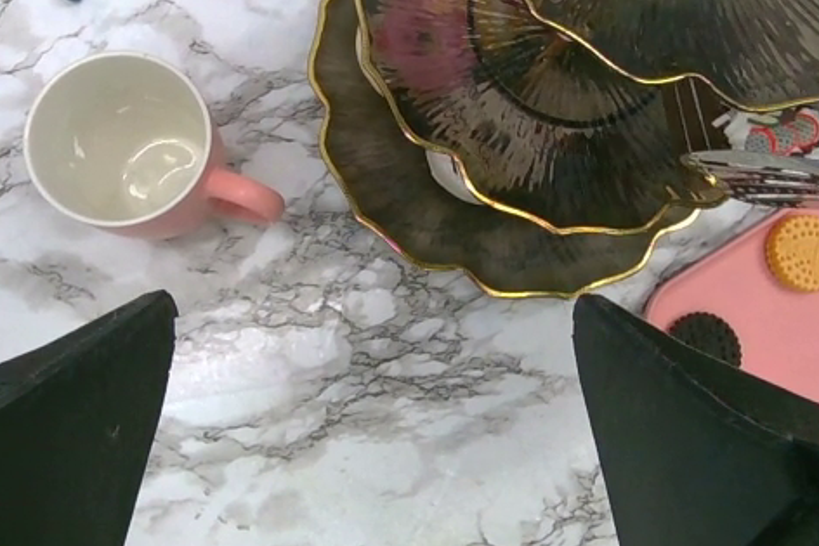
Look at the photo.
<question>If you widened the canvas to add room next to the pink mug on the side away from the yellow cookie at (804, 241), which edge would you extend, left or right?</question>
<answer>left</answer>
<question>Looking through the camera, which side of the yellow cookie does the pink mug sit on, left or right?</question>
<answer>left</answer>
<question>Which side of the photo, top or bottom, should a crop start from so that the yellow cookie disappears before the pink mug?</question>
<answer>bottom</answer>
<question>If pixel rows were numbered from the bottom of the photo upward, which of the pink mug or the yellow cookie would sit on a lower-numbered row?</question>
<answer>the yellow cookie</answer>
